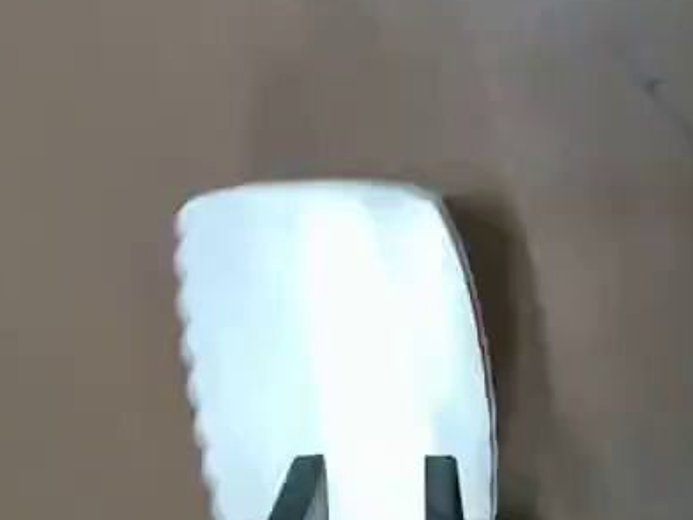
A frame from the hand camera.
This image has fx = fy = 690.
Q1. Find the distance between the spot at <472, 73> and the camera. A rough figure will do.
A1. 19 cm

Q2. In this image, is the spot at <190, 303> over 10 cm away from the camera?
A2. Yes

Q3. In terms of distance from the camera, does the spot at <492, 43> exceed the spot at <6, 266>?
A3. No

